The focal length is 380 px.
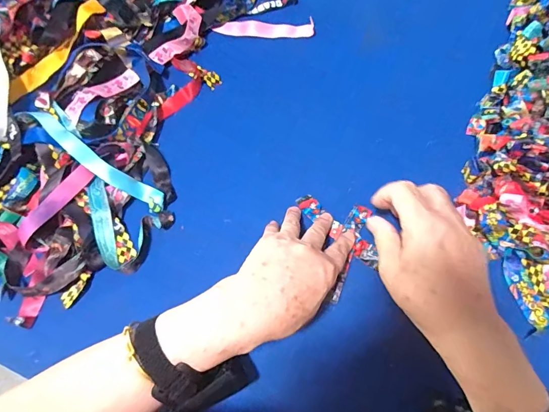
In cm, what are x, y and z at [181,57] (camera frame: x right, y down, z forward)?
(-13.8, -22.0, 55.9)

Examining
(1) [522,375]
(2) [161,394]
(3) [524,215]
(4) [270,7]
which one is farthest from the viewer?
(4) [270,7]

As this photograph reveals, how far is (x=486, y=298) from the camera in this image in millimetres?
283

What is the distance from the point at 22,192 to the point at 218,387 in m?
0.323

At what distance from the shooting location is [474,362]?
26.3 centimetres

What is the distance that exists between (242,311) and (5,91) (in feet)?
1.344

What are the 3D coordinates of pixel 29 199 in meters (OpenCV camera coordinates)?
(-0.291, -0.007, 0.446)

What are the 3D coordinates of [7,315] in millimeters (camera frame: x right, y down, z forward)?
(-288, 118, 406)

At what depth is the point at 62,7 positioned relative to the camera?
0.517m

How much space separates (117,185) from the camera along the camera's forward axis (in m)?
0.449

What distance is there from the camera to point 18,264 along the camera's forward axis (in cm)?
43.6

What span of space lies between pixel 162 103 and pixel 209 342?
365 mm

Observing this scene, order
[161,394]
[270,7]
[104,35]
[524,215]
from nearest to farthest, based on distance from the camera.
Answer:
[161,394]
[524,215]
[104,35]
[270,7]

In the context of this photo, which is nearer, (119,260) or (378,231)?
(378,231)

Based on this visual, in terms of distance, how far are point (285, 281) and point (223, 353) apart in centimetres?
7.4

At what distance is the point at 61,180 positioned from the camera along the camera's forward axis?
1.434 ft

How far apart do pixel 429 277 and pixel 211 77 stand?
0.404 metres

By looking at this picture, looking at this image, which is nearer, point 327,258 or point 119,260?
point 327,258

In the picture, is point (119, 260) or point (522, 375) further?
point (119, 260)

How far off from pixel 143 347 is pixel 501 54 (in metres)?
0.592

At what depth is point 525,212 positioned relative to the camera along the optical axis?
412 mm

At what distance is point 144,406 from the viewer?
0.991 ft

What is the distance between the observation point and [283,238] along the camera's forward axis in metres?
0.353
